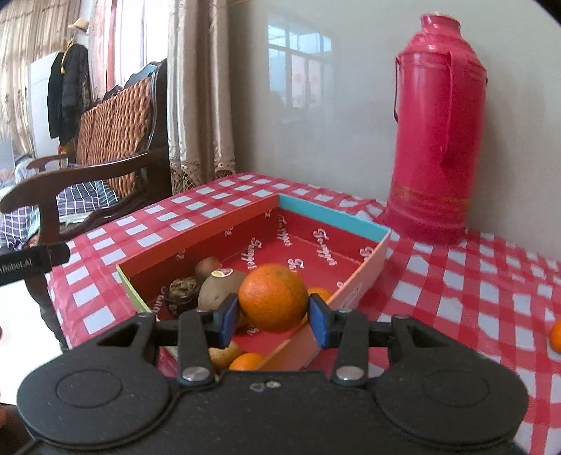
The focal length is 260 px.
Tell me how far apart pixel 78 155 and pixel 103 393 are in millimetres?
2228

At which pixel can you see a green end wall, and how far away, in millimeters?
(132, 290), 183 millimeters

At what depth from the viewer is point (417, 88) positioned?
0.917 ft

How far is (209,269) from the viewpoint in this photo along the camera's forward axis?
26.2cm

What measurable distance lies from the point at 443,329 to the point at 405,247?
157 mm

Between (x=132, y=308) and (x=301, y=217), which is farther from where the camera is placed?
(x=301, y=217)

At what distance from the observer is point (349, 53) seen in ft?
1.437

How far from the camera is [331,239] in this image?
33.4 centimetres

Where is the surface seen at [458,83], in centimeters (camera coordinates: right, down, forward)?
(22.3, -18.7, 21.4)

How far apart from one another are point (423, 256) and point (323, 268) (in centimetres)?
15.2

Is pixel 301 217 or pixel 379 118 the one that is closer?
pixel 301 217

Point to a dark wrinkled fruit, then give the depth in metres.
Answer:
(182, 292), 0.229 metres

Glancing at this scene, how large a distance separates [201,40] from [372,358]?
2.564ft

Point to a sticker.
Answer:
(222, 273)

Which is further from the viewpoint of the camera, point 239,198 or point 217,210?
point 239,198

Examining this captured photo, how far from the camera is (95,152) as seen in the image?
1.167 m

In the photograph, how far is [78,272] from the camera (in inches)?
11.53

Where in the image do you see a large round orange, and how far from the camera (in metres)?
[274,298], 0.121 metres

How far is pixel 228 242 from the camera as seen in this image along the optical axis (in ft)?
1.050

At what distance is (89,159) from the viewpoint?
49.95 inches

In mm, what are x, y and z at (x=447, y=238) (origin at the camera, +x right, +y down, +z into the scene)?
(267, 1, 338)

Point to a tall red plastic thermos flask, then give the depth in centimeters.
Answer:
(435, 147), 29.2 centimeters
